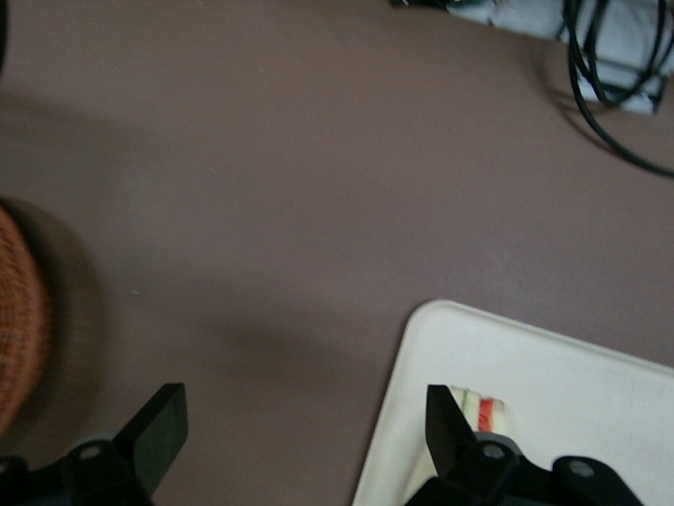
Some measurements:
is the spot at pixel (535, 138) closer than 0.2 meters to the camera No
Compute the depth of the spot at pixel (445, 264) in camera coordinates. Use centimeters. Approximately 37.9 centimeters.
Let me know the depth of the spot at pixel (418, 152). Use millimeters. The depth is 390 millimeters.
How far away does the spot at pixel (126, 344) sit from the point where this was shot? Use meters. 0.393 meters.
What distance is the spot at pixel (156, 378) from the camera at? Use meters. Roughly 0.389 meters from the viewpoint.
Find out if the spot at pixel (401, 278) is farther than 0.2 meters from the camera Yes
